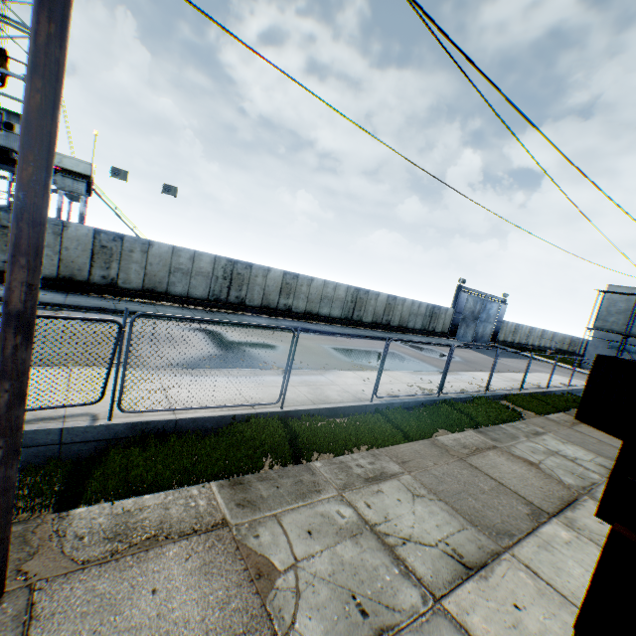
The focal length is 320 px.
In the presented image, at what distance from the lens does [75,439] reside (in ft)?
18.7

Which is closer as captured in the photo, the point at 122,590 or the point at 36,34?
the point at 36,34

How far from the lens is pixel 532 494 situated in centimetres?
693

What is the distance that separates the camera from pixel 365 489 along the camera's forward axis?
19.0ft

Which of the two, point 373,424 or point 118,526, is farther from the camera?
point 373,424

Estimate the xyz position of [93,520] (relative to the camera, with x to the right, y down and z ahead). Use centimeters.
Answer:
(-279, 251, 395)

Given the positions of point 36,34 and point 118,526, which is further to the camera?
point 118,526

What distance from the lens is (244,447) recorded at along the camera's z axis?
20.8ft

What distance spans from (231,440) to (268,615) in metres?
3.38

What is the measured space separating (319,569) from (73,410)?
17.6 ft

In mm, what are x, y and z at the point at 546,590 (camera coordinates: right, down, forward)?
(3202, 3830, 4465)

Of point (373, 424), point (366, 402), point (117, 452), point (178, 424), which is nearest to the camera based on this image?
point (117, 452)

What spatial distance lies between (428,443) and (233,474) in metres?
5.15

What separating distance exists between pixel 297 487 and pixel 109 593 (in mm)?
2824

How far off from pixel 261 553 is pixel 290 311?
1989 cm

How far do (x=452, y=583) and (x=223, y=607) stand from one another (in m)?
2.97

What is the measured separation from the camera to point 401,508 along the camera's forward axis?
5.50 meters

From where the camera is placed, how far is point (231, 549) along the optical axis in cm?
399

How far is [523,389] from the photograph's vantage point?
56.0 ft

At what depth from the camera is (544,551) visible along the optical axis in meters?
5.25

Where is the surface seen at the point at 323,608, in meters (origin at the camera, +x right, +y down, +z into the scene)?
(0.06, 3.23, 3.53)

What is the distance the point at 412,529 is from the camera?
5.06 metres

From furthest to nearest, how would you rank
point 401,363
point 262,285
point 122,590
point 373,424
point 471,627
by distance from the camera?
point 262,285 → point 401,363 → point 373,424 → point 471,627 → point 122,590
